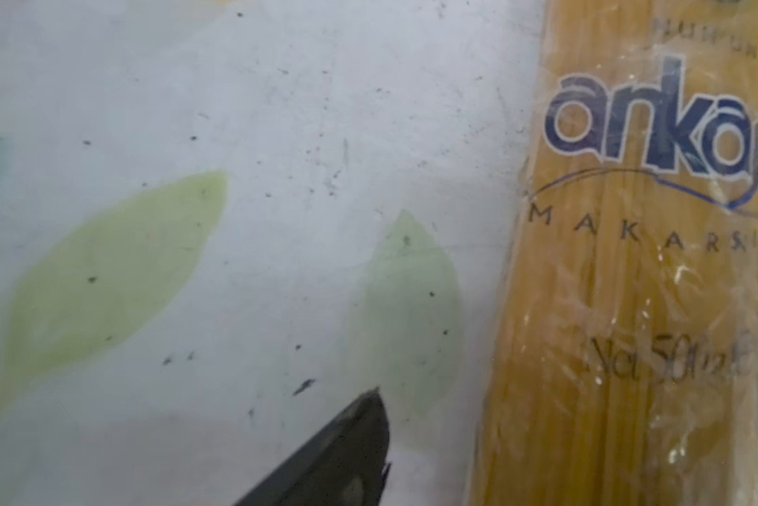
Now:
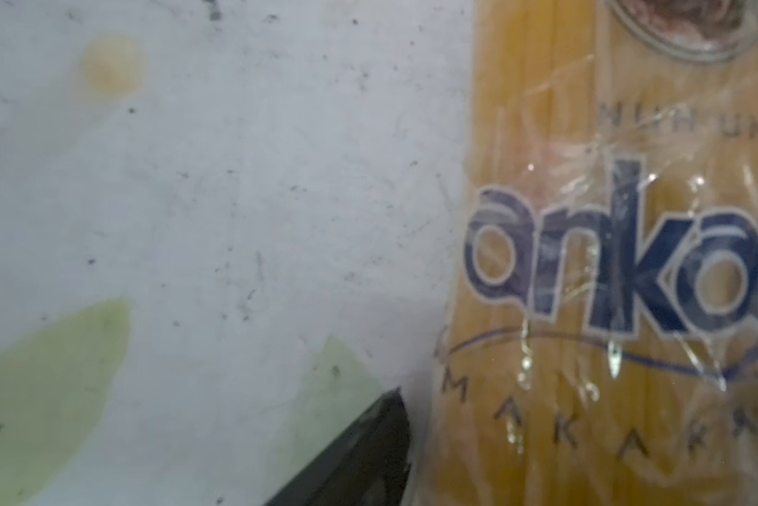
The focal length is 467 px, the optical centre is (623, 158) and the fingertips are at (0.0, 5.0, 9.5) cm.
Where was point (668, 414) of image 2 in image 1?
[695, 226]
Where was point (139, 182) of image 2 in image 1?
[242, 74]
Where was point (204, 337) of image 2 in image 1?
[293, 207]
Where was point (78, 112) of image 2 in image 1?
[190, 12]
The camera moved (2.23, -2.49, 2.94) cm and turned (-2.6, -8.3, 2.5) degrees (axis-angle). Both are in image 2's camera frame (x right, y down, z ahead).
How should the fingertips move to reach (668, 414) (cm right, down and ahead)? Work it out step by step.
In image 1: (695, 226)
Lens distortion: small
Corrected for the turn = (695, 226) rotated by (2.6, 8.3, -2.5) degrees = (768, 202)
Parallax in y = 202 − 414 = -212 px
Pixels from centre = 202 − 158 = 44 px
Depth = (focal length × move down − pixels from centre × move ahead) ÷ parallax = (467 × (-2.49) − 44 × 2.94) ÷ (-212) = (-1162.83 − 129.36) ÷ (-212) = -1292.19 ÷ (-212) = 6.1 cm
Right of the camera ≈ 0.6 cm
Down from the camera ≈ 3.1 cm
From the fingertips = (right, down, depth) − fingertips = (0.6, 3.1, 6.1) − (0.0, 5.0, 9.5) = (0.6, -1.9, -3.4) cm
Between the fingers? no
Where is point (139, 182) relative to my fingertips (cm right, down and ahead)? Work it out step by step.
In image 1: (242, 74)
Lens distortion: small
Corrected for the turn = (242, 74) rotated by (2.6, 8.3, -2.5) degrees = (338, 75)
Parallax in x = 338 − 139 = 199 px
Pixels from centre = 338 − 623 = -285 px
Depth = (focal length × move right − pixels from centre × move ahead) ÷ parallax = (467 × 2.23 − (-285) × 2.94) ÷ 199 = (1041.41 − (-837.9)) ÷ 199 = 1879.31 ÷ 199 = 9.4 cm
Right of the camera = (x − centre x) × depth ÷ focal length = (139 − 623) × 9.4 ÷ 467 = -9.7 cm
Down from the camera = (y − centre y) × depth ÷ focal length = (182 − 158) × 9.4 ÷ 467 = 0.5 cm
From the fingertips = (right, down, depth) − fingertips = (-9.7, 0.5, 9.4) − (0.0, 5.0, 9.5) = (-9.7, -4.5, -0.1) cm
Between the fingers? no
